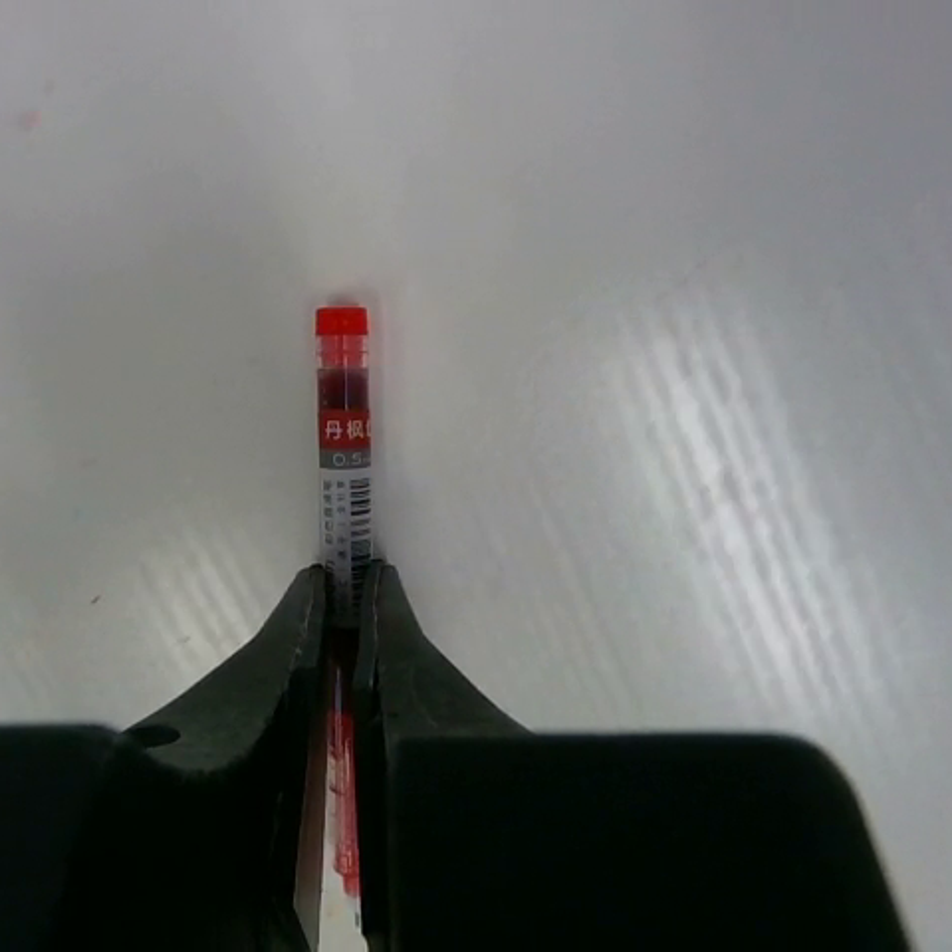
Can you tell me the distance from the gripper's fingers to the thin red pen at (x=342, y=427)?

1.2in

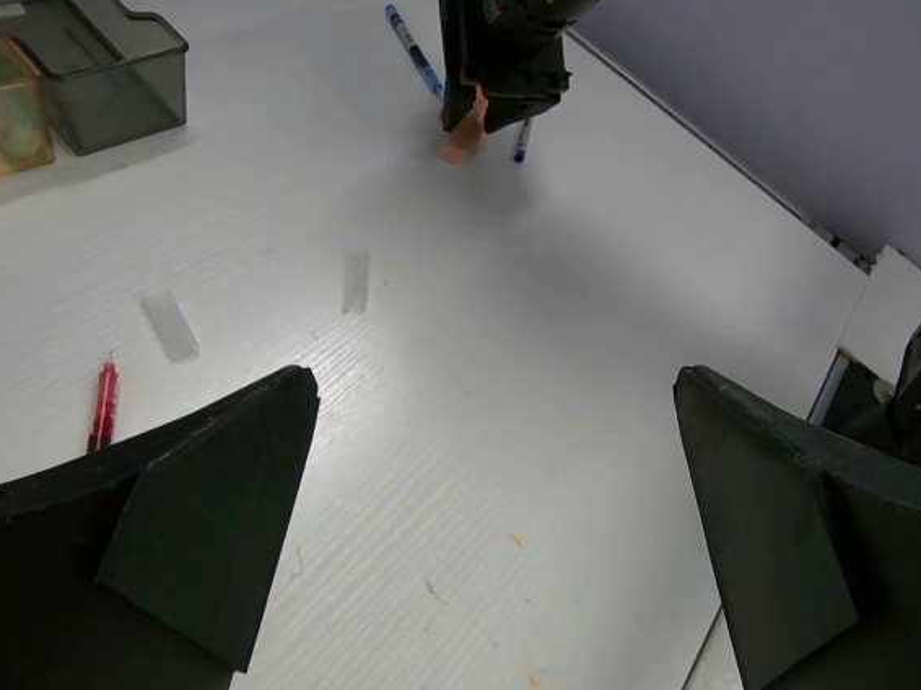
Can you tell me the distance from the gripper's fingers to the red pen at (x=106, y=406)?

10.2in

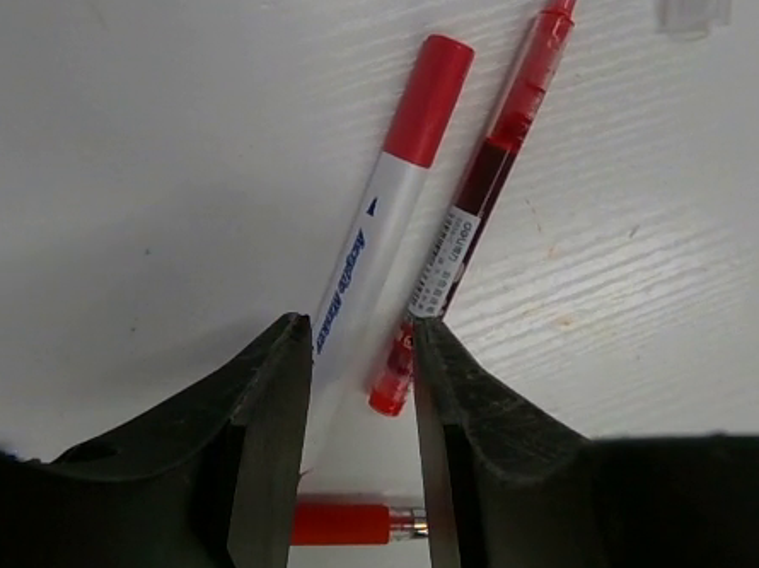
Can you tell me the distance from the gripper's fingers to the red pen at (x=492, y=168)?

2.0in

